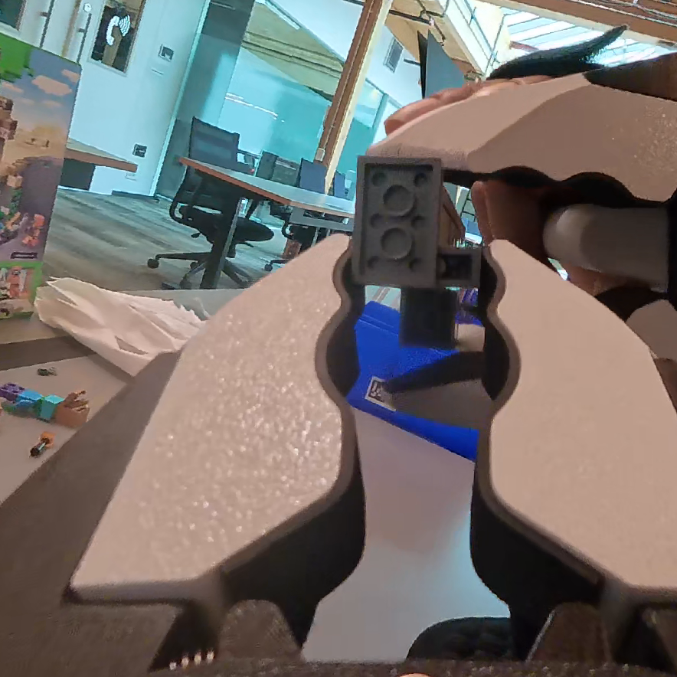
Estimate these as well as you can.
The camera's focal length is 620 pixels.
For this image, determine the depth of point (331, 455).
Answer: Seen from the camera, point (331, 455) lies at a depth of 7.9 centimeters.
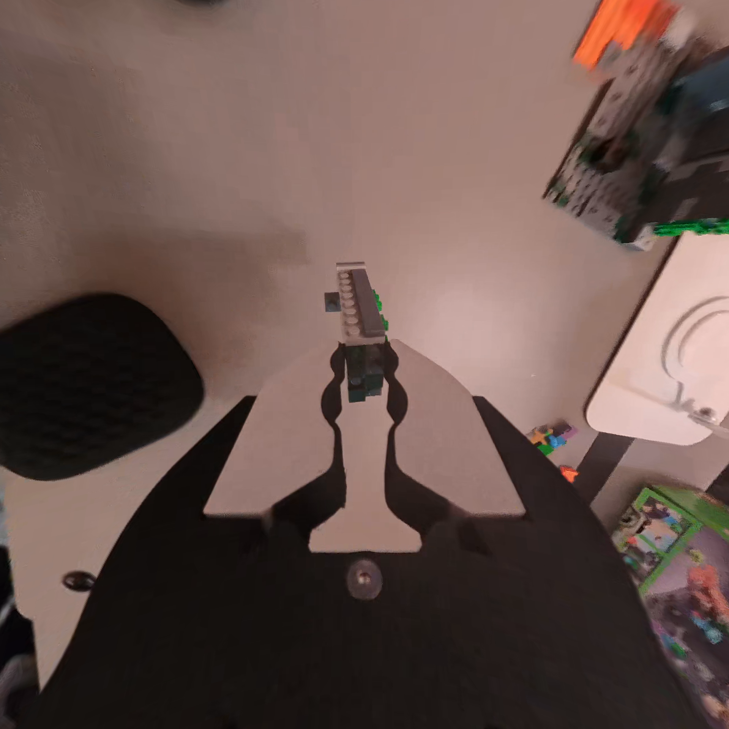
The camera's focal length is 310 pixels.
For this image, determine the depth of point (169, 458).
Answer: Seen from the camera, point (169, 458) lies at a depth of 29.2 centimeters.
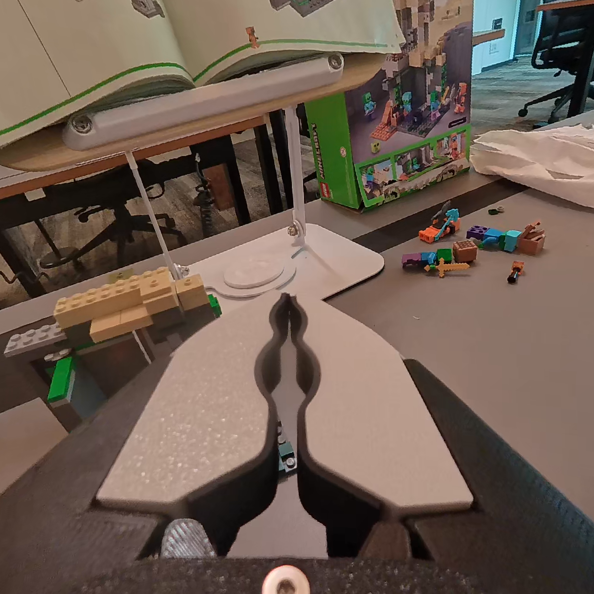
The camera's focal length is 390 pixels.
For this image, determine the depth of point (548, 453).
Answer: Seen from the camera, point (548, 453) lies at a depth of 19.7 centimeters.
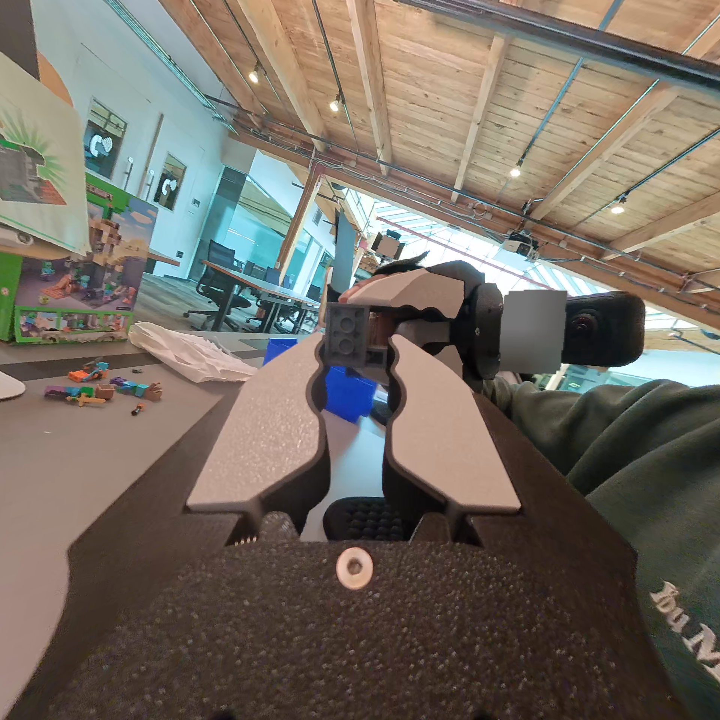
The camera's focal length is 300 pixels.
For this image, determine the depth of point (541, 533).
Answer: Seen from the camera, point (541, 533) lies at a depth of 5.8 centimeters.
